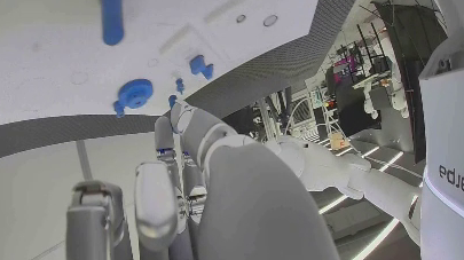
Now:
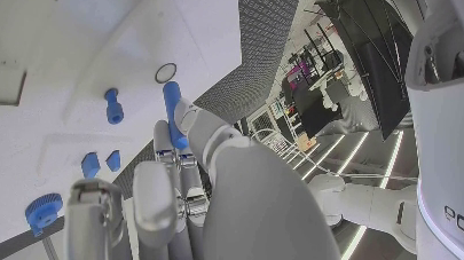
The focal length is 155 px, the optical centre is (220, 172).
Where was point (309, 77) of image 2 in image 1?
[355, 74]
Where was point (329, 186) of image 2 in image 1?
[357, 162]
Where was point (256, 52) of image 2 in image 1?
[317, 30]
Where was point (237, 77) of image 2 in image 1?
[300, 45]
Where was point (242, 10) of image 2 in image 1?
[317, 0]
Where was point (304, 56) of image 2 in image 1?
[353, 52]
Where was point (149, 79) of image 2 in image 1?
[257, 21]
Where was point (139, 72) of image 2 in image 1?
[256, 14]
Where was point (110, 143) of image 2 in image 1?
[210, 57]
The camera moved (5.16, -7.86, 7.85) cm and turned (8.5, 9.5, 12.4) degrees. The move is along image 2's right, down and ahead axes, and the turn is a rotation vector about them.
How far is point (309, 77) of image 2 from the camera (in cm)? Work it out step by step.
Same point in image 1: (355, 74)
Lens distortion: too large to triangulate
Depth by eye ≈ 191.8 cm
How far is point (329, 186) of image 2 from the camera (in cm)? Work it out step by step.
Same point in image 1: (357, 162)
Lens distortion: too large to triangulate
Depth by eye ≈ 36.9 cm
